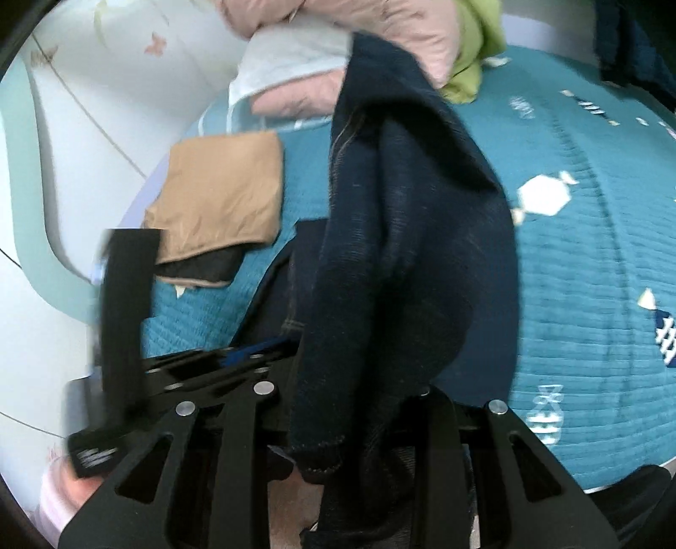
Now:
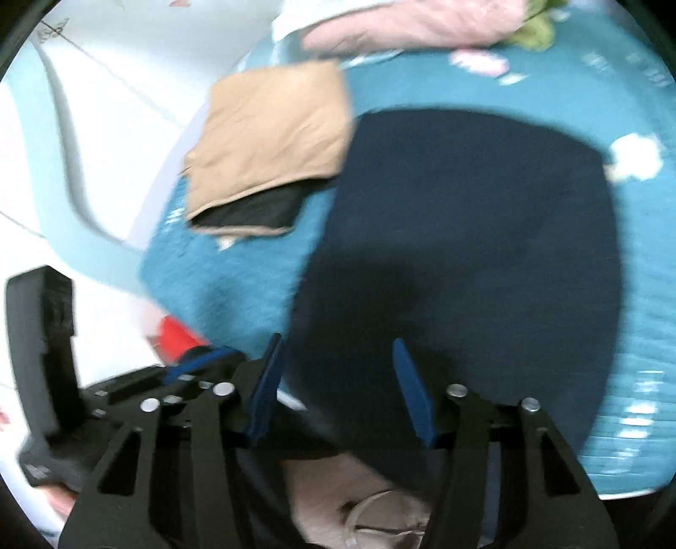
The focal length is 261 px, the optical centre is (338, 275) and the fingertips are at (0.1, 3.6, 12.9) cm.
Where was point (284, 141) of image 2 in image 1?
[226, 208]
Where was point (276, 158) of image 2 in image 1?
[219, 224]
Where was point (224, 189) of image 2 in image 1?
[178, 246]
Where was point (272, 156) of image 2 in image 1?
[216, 221]
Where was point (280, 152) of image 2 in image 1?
[222, 218]
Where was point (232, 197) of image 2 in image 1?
[184, 254]
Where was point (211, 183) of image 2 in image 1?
[168, 241]
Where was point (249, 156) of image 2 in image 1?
[198, 219]
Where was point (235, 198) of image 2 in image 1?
[187, 256]
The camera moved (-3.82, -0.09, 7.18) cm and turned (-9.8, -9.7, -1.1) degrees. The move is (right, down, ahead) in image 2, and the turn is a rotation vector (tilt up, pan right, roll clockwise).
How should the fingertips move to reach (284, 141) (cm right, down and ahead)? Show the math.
Same point in image 1: (226, 208)
Lens distortion: too large to triangulate
Estimated depth ≈ 26.9 cm
Right of the camera ≈ -6.2 cm
Down from the camera ≈ -15.5 cm
Offset = (right, down, depth) - fingertips = (-6.2, -15.5, 26.9) - (0.1, 3.6, 12.9) = (-6.3, -19.1, 14.0) cm
Between the fingers? no
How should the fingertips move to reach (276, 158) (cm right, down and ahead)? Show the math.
Same point in image 1: (219, 224)
Lens distortion: too large to triangulate
Estimated depth ≈ 26.5 cm
Right of the camera ≈ -6.9 cm
Down from the camera ≈ -13.1 cm
Offset = (right, down, depth) - fingertips = (-6.9, -13.1, 26.5) - (0.1, 3.6, 12.9) = (-7.0, -16.7, 13.6) cm
Between the fingers? no
